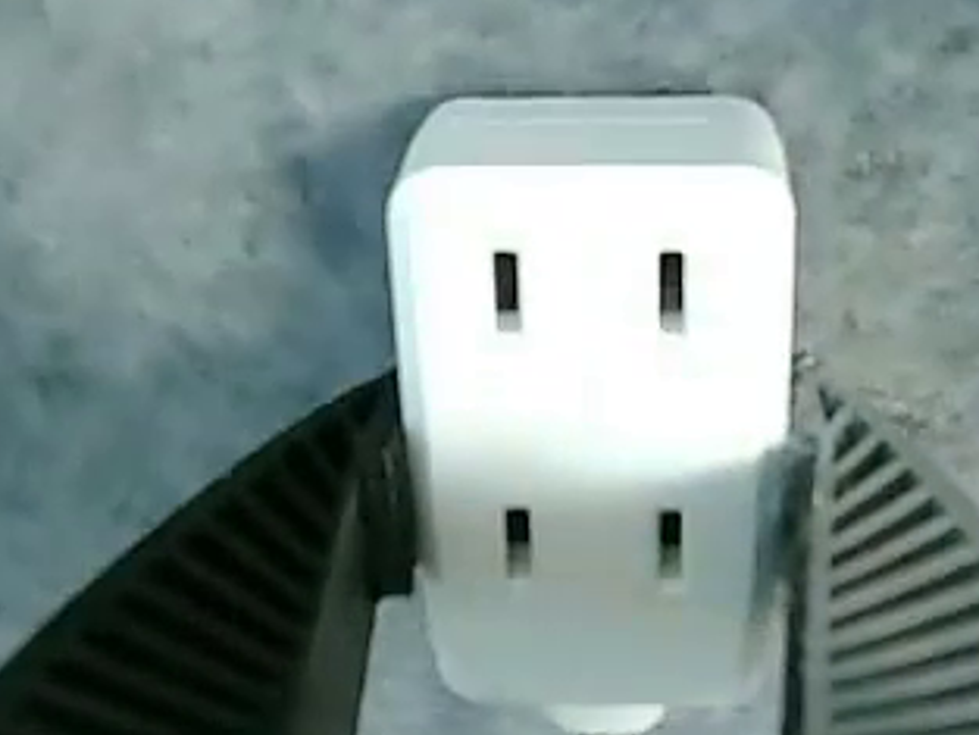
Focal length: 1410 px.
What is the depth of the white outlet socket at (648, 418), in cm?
12.1
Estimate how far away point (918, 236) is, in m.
0.140
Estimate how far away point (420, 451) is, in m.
0.124
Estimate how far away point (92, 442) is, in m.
0.152
